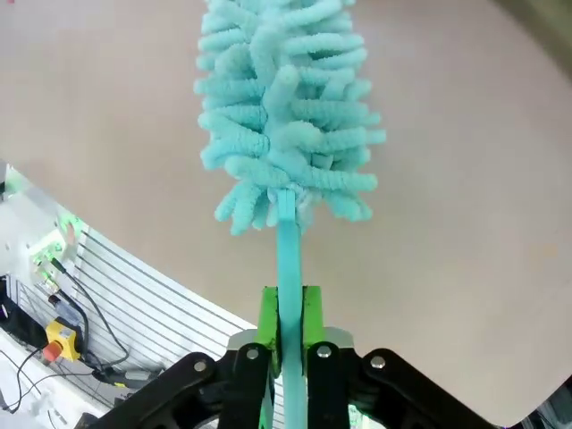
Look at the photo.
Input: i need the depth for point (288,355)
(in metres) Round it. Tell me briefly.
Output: It's about 0.12 m away.
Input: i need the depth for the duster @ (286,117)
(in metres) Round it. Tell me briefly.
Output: It's about 0.10 m away.
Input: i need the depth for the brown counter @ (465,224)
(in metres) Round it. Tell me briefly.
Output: It's about 0.29 m away.
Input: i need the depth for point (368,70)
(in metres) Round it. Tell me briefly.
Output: It's about 0.26 m away.
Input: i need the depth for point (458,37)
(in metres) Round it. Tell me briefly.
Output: It's about 0.23 m away.
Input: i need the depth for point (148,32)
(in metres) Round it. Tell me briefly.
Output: It's about 0.26 m away.
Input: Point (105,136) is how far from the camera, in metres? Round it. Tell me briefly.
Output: 0.30 m from the camera.
